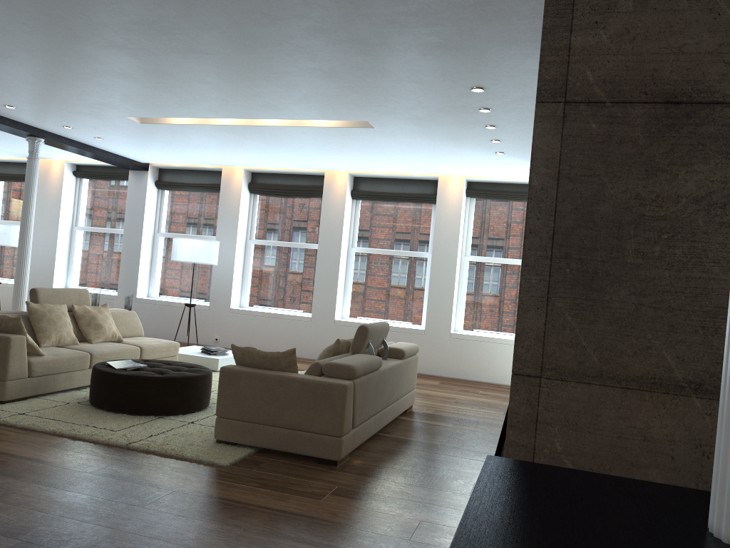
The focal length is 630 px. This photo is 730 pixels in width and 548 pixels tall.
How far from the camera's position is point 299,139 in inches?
309

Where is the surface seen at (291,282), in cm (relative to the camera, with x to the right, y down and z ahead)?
(-122, 15, 1056)

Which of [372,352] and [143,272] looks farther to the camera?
[143,272]

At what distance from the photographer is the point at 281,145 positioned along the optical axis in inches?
327

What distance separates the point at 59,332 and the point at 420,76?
4288mm

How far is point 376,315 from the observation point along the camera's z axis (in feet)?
33.2

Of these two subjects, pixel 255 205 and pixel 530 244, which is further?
pixel 255 205

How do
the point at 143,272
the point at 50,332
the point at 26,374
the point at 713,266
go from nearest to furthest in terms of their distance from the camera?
the point at 713,266
the point at 26,374
the point at 50,332
the point at 143,272

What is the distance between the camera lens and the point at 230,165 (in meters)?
10.3

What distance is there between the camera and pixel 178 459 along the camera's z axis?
4.28 metres

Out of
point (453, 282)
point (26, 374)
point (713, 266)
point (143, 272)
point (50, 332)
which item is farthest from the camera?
point (143, 272)

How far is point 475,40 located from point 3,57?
4181 mm

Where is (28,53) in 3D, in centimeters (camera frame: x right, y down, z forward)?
(-288, -189, 542)

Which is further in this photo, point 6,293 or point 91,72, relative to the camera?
point 6,293

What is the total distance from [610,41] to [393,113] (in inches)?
162

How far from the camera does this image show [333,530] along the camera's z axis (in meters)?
3.31

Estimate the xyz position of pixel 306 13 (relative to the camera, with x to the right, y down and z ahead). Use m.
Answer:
(-0.37, -1.68, 4.07)

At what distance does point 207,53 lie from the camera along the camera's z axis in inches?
197

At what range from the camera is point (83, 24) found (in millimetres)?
4627

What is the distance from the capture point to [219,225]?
34.8 ft

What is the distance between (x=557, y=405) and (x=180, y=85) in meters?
4.98

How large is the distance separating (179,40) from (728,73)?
152 inches

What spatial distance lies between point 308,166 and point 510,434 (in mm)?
7857
